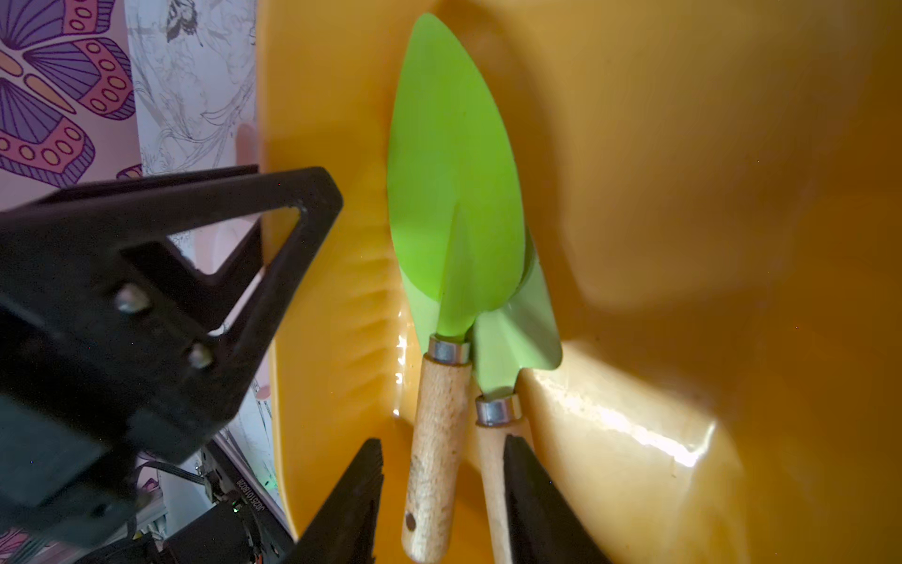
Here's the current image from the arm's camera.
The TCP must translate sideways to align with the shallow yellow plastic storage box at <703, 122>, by 7.3 cm to the right.
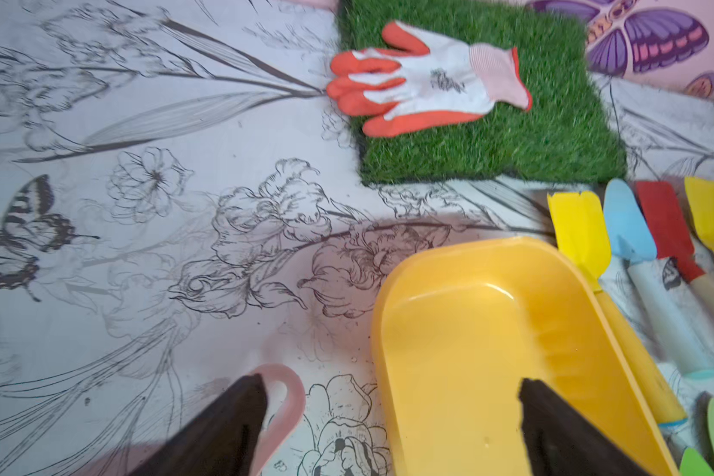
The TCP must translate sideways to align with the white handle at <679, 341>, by 24.7 cm to the right.
